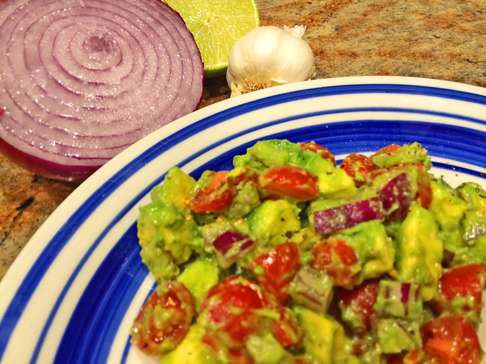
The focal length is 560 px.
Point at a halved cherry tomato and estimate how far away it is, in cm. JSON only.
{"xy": [234, 314], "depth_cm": 17.8}
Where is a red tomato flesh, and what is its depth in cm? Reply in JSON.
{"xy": [163, 320], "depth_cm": 18.6}
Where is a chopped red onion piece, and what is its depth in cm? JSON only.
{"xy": [347, 215], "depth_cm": 19.5}
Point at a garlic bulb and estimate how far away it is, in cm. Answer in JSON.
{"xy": [268, 59], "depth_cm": 27.9}
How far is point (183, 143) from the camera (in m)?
0.24
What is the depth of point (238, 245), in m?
0.20
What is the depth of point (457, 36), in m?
0.35
